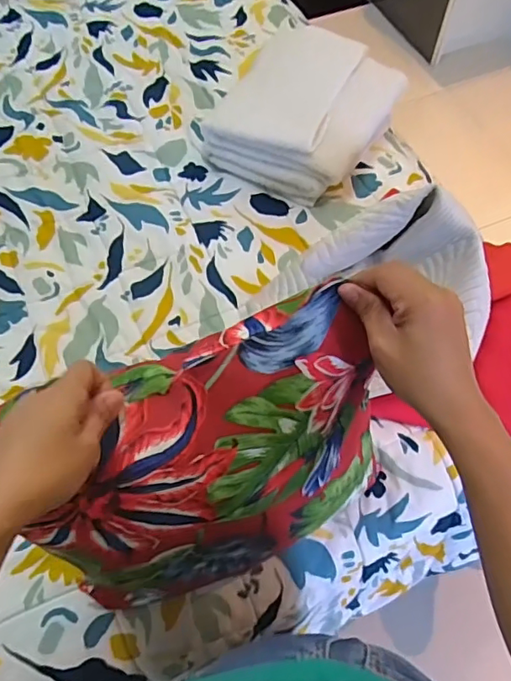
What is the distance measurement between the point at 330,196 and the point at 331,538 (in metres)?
0.54

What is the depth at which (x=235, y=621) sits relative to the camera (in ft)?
2.13

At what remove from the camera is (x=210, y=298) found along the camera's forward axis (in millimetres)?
816

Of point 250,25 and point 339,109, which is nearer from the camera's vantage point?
point 339,109

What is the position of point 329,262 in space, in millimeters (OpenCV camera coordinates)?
(102, -107, 748)

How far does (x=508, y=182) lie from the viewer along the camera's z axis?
1762 mm

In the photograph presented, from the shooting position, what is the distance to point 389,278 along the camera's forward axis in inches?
14.57

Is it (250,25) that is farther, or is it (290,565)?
(250,25)

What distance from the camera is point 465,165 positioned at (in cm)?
180.9

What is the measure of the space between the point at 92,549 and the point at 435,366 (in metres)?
0.29

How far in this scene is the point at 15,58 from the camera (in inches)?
42.00

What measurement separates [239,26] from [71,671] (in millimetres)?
1142

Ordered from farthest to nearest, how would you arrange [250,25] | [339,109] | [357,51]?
1. [250,25]
2. [357,51]
3. [339,109]

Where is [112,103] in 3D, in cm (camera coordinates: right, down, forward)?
(-26.8, -44.2, 101.2)

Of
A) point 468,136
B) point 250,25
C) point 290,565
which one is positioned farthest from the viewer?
point 468,136

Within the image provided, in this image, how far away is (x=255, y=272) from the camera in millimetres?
844

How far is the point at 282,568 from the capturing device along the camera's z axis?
2.139 feet

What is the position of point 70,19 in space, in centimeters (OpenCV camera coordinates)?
(-38.0, -65.7, 110.9)

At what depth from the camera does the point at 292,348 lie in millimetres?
396

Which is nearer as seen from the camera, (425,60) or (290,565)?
(290,565)

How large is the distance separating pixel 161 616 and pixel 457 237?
1.934 ft

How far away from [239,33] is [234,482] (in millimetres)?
1006

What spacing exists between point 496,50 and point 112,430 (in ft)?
7.18
